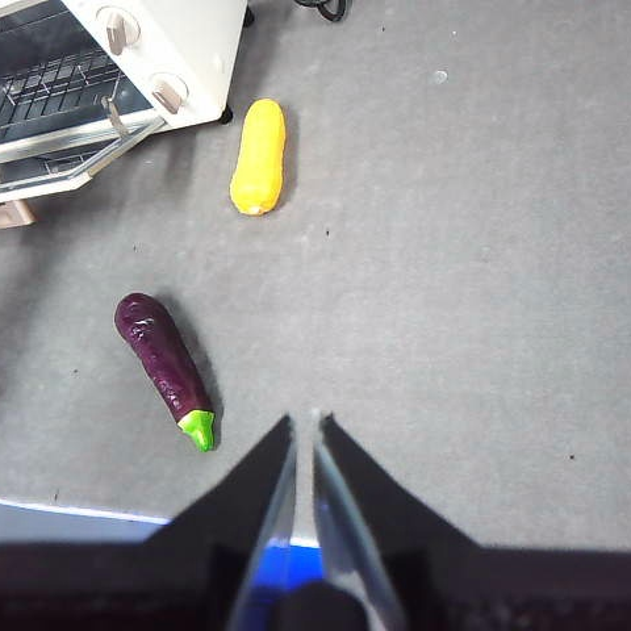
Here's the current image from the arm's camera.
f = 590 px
- If the frame stays fixed, which way must the picture move to put the purple eggplant in the centre, right or left?
- Right.
- After exchanging the two side halves of this picture, would the right half contain the purple eggplant?
- Yes.
